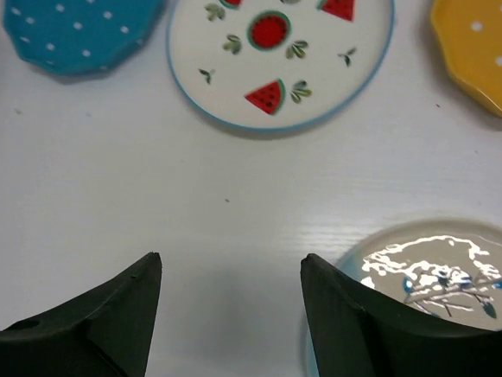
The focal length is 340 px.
fingertips to the left of the blue dotted plate near (66, 36)? Answer: nope
Does the fruit plate near (270, 65) lie more than 40 centimetres away from the gripper's fingertips in a direct line? Answer: nope
